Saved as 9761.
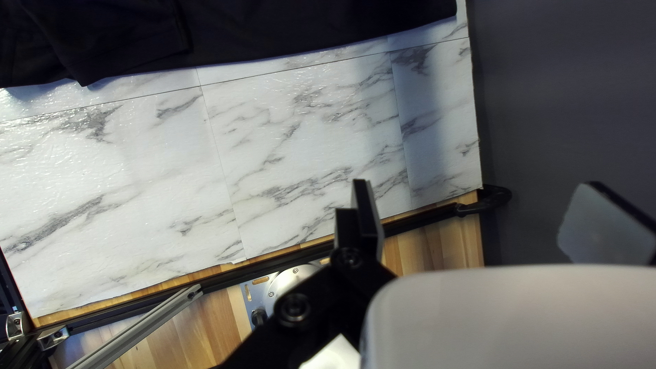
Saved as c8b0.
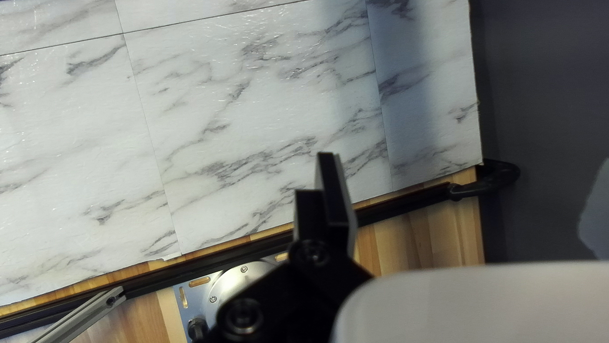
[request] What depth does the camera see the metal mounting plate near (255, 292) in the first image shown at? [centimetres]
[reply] 59.7
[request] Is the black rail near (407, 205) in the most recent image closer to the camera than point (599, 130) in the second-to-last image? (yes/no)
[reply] no
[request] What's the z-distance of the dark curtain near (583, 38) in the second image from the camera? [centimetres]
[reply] 56.0
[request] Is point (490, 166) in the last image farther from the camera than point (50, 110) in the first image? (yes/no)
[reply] yes
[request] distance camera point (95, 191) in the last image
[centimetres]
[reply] 52.3
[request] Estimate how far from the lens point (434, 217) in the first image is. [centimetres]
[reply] 66.0
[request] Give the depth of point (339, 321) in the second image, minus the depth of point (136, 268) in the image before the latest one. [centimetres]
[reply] -45.8
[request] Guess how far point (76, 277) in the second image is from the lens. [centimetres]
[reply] 53.3
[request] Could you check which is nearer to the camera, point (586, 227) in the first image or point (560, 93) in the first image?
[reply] point (586, 227) in the first image
